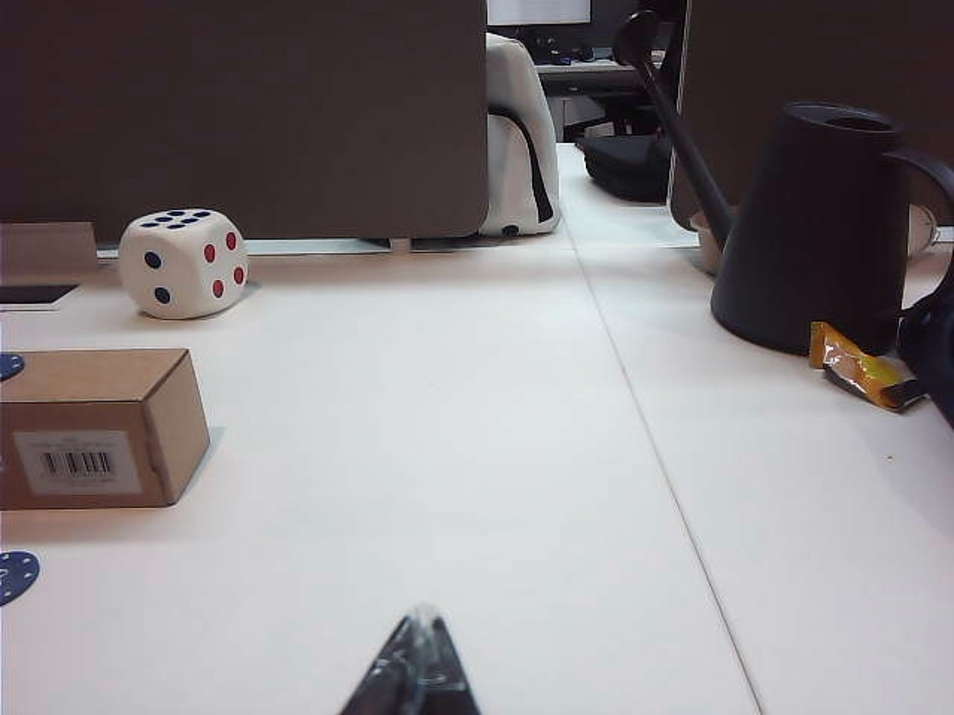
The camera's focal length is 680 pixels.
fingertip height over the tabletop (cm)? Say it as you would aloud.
sixteen centimetres
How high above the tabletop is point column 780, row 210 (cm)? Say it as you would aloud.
ten centimetres
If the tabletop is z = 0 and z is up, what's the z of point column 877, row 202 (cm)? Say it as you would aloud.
twelve centimetres
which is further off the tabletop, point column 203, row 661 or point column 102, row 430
point column 102, row 430
